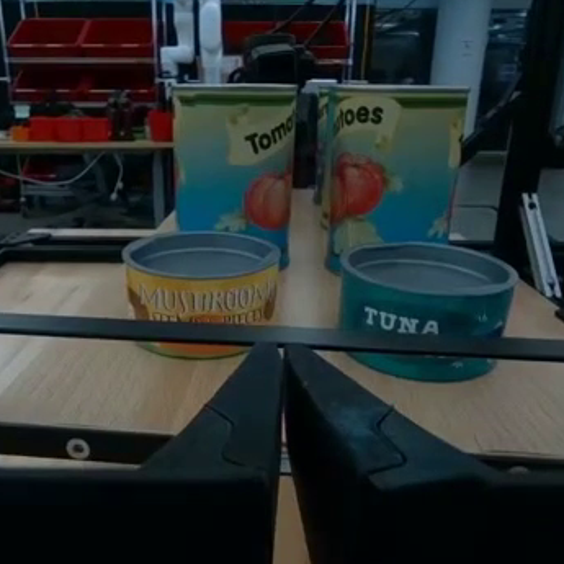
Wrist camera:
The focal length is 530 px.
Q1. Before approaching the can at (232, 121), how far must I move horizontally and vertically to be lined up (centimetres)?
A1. Aligning the claw with the can at (232, 121) in the tool frame takes 1.5 centimeters to the left and 4.0 centimeters up.

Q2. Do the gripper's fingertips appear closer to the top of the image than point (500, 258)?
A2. No.

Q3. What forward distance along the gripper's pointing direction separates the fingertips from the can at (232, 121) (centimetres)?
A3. Along the gripper's pointing direction, the can at (232, 121) lies ahead of the fingertips by 17.7 centimeters.

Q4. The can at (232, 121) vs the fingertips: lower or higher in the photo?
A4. In the photo, the can at (232, 121) appears higher than the fingertips.

